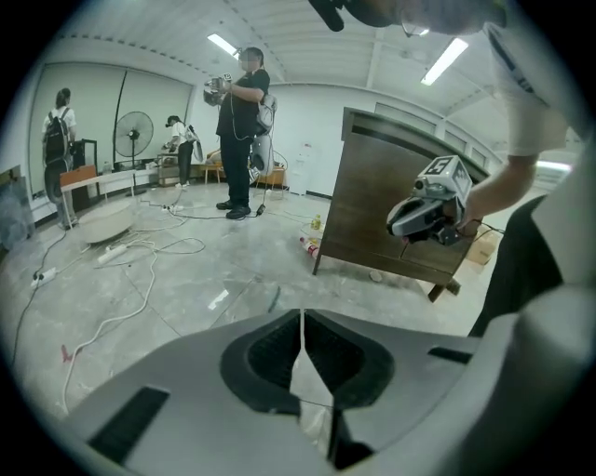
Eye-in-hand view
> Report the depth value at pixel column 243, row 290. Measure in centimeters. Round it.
54 cm
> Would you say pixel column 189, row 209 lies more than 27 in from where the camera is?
yes
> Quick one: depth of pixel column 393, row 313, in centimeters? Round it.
55 cm
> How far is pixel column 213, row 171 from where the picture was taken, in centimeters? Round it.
313 cm
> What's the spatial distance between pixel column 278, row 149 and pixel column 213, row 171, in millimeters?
1807 mm
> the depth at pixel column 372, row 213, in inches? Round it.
21 in
